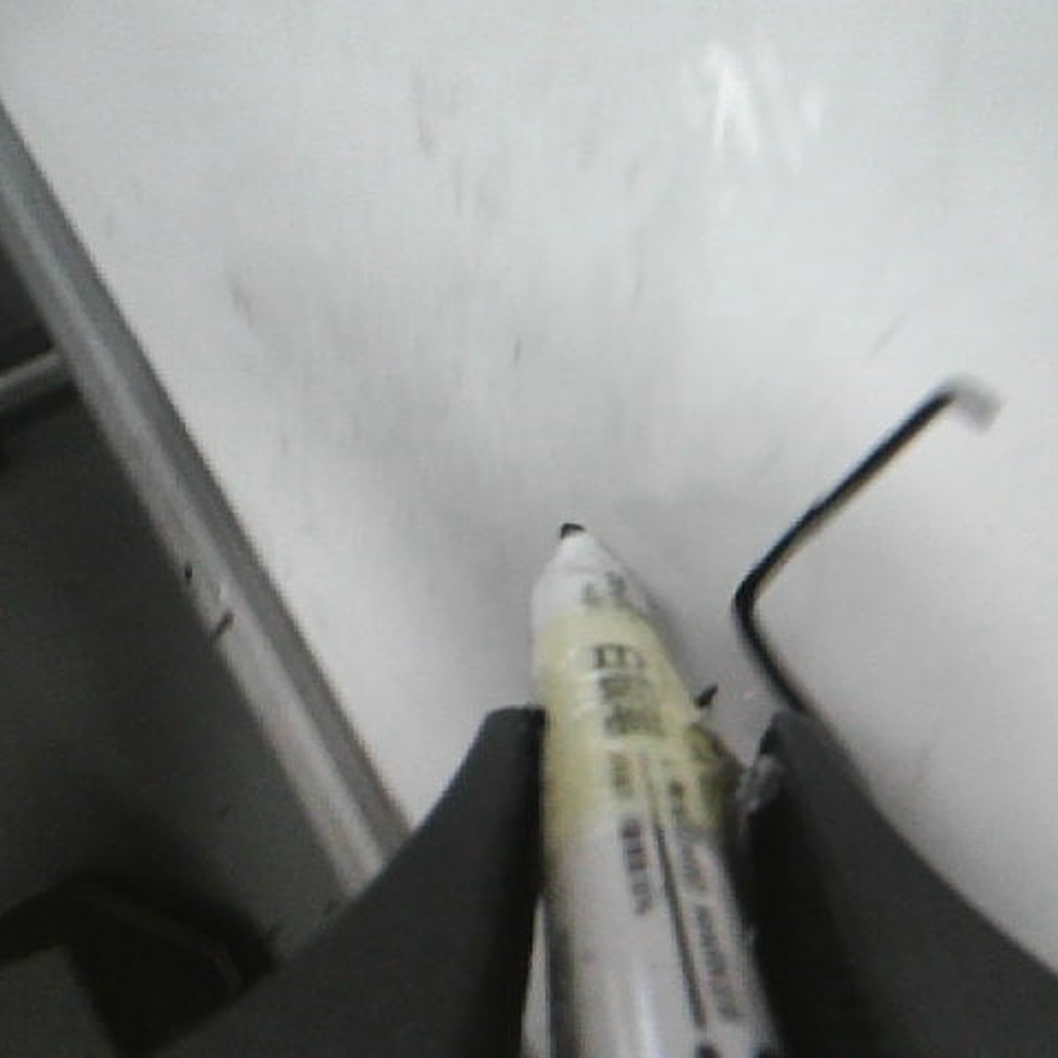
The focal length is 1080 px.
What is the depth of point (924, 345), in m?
0.154
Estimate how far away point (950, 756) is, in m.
0.157
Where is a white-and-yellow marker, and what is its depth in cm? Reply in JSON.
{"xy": [654, 979], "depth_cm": 7.3}
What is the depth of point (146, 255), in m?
0.240
